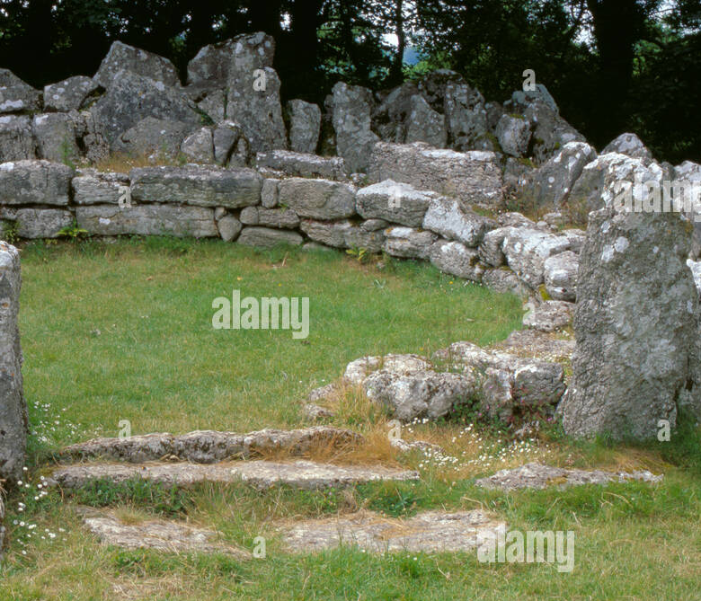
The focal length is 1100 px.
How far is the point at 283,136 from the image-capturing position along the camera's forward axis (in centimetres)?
1936

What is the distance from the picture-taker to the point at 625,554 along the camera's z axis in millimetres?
7994

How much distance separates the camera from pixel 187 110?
18699mm

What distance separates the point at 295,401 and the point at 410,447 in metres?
1.49

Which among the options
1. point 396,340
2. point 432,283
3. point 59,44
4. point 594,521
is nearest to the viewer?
point 594,521

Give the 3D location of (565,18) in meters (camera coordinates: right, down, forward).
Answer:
(4.73, -6.22, 25.24)

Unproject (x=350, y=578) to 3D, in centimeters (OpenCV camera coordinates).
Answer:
(0, 188, 737)

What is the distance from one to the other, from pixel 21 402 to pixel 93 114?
1067 cm

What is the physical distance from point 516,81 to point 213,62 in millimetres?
7815

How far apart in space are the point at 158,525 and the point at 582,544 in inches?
122

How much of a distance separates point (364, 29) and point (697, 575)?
18.3 m

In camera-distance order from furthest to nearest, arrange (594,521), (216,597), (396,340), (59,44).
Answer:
(59,44)
(396,340)
(594,521)
(216,597)

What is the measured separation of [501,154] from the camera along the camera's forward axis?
65.4ft

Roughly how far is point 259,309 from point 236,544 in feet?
21.5

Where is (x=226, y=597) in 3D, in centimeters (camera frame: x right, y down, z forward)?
(-80, 193, 705)

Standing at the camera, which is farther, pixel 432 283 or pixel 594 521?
pixel 432 283

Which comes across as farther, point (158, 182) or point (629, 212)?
point (158, 182)

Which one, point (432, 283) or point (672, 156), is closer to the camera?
point (432, 283)

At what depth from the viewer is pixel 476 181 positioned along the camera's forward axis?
17.8m

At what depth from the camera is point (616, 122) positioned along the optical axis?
24.3 m

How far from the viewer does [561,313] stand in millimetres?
13525

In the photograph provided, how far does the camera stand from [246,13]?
76.8 ft

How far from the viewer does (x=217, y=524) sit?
8122 mm
